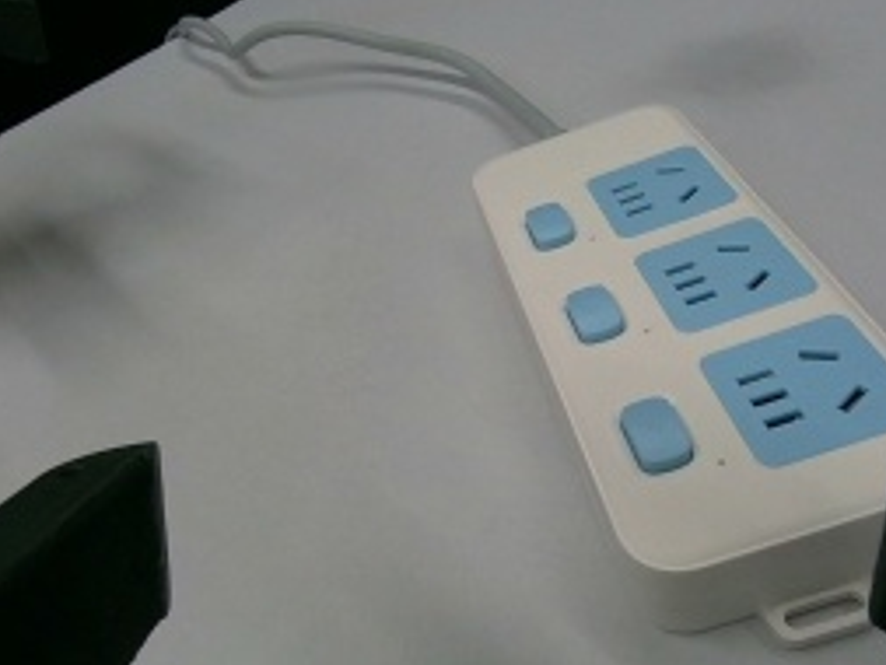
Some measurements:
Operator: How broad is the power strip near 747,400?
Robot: roughly 7.0 centimetres
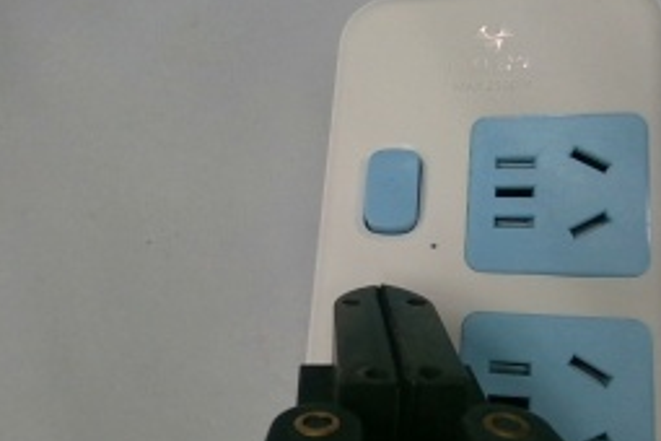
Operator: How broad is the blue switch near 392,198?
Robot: roughly 1.1 centimetres
